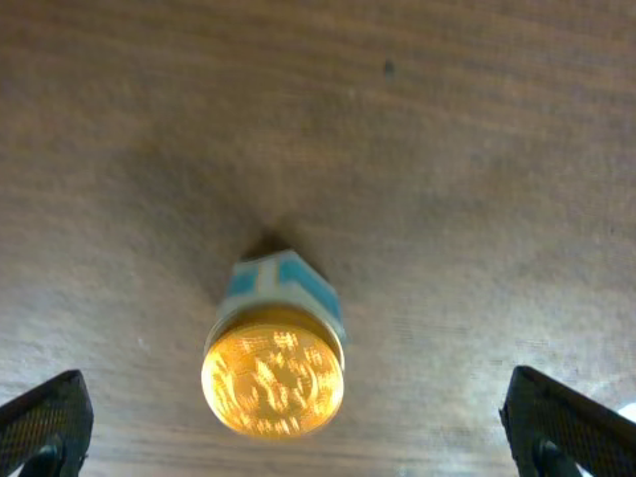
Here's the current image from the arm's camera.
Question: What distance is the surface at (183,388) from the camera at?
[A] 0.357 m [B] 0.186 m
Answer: B

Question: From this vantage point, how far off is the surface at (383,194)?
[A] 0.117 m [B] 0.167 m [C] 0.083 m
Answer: B

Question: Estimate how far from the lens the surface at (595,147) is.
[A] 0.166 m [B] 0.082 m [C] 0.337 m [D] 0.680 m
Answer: A

